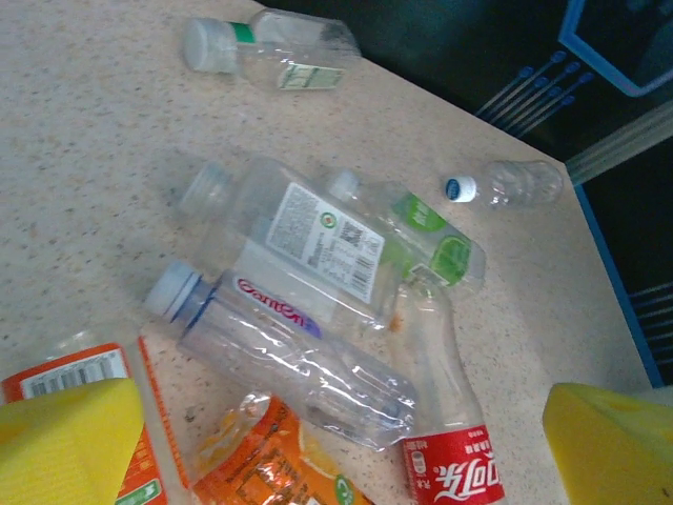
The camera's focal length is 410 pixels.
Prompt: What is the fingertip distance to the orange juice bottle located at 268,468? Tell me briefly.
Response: 12.5 centimeters, roughly.

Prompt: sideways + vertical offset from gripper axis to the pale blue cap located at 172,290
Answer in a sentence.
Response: It's 9.3 centimeters left and 4.8 centimeters down in the gripper's frame.

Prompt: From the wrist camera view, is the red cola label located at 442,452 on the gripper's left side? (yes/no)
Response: No.

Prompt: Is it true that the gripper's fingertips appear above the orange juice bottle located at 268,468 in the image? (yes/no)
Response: Yes.

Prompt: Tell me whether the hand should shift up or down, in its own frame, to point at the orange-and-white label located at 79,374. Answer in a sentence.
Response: You'd move down.

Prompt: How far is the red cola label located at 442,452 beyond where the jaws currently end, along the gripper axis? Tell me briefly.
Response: Roughly 11.3 centimeters ahead of the tips.

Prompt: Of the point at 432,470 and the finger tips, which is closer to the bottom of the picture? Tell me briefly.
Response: The point at 432,470 is nearer the bottom of the picture than the finger tips.

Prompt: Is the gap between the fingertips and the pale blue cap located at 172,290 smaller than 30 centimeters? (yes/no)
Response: Yes.

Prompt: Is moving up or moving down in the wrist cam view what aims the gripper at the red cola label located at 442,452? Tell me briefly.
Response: Needs to go down.

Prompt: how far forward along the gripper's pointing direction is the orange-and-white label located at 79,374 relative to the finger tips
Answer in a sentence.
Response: I'd say 5.7 centimeters.

